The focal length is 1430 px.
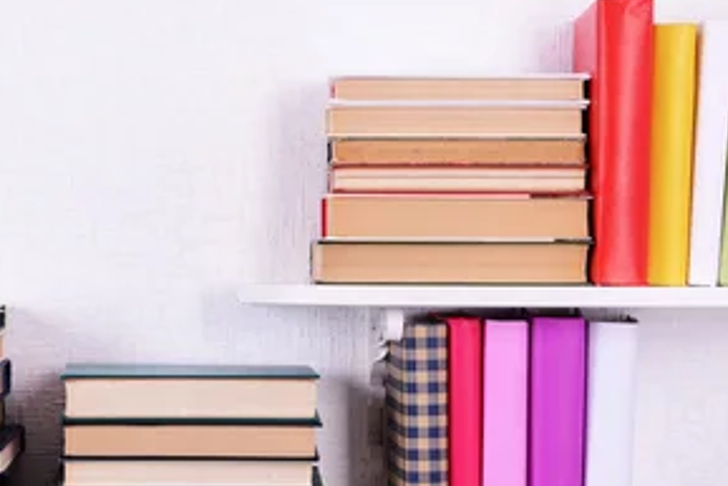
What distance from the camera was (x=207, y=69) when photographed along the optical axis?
1393 mm

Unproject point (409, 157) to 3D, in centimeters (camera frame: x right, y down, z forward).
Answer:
(4, -7, 127)

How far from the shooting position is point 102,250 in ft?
4.53

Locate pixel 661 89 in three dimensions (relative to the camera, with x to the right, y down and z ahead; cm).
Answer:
(26, -13, 128)

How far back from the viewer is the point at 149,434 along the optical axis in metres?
1.23

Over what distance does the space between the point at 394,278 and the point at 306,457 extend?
0.57 feet

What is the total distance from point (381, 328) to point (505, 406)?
163 mm

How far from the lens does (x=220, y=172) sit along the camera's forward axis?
4.56 ft

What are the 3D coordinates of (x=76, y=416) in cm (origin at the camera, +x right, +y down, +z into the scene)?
(-25, 15, 122)

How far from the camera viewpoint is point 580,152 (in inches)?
50.1

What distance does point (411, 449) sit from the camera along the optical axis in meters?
1.25

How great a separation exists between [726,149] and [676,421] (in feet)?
0.94

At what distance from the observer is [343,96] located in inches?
50.0

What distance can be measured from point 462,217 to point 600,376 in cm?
19

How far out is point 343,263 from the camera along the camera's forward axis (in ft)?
4.10

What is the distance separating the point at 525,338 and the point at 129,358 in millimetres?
387

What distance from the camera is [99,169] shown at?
54.5 inches

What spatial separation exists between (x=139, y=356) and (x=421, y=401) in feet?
0.98
